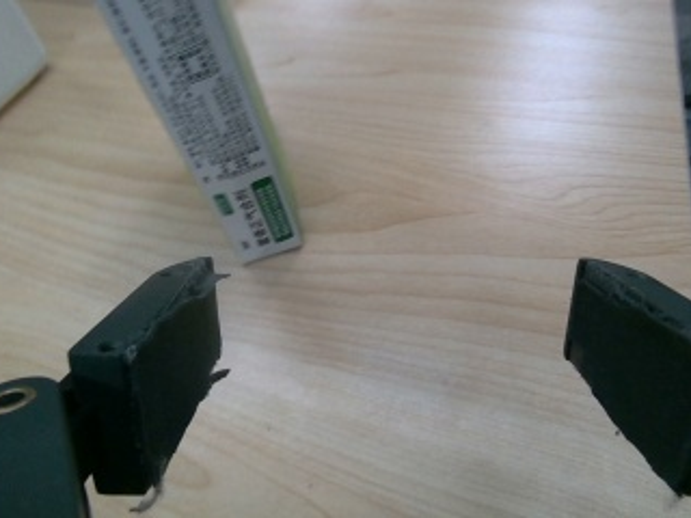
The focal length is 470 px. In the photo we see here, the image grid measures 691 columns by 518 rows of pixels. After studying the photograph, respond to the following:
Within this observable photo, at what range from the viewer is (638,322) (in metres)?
0.07

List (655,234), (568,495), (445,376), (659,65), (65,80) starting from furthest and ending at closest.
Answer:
1. (65,80)
2. (659,65)
3. (655,234)
4. (445,376)
5. (568,495)

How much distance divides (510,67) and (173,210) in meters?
0.20

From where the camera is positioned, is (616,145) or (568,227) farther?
(616,145)

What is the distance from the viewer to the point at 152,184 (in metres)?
0.24

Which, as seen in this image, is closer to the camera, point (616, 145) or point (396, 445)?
point (396, 445)

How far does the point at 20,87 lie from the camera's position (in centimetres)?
28.7

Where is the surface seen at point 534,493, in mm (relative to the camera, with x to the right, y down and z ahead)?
(58, 71, 140)

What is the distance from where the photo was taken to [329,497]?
14.6cm

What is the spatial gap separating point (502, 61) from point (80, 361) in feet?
0.89

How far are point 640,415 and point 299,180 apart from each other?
0.18 meters

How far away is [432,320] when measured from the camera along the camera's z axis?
0.583 ft

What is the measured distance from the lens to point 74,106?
0.926 feet

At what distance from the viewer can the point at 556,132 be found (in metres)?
0.23

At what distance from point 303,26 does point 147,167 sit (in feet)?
0.48

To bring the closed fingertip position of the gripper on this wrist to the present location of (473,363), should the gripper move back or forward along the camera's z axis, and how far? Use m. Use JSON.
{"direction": "forward", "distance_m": 0.054}

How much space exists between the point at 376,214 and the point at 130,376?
156 mm

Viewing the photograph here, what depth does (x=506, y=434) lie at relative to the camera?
151 millimetres

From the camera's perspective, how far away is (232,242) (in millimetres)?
208

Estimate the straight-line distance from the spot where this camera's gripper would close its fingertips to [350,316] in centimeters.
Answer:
7.2

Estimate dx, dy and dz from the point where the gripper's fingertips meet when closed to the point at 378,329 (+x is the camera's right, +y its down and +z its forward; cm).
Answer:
(0.2, 1.8, 6.6)

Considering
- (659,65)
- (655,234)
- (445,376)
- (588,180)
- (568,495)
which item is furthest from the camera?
(659,65)

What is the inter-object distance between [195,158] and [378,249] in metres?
0.08

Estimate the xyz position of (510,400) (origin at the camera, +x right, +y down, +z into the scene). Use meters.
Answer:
(0.056, 0.048, 0.157)

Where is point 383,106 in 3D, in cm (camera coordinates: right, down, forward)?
(2.1, -8.3, 25.5)

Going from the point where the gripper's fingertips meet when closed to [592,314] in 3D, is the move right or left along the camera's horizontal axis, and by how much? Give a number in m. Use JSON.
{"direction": "right", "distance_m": 0.035}

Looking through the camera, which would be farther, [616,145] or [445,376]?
[616,145]
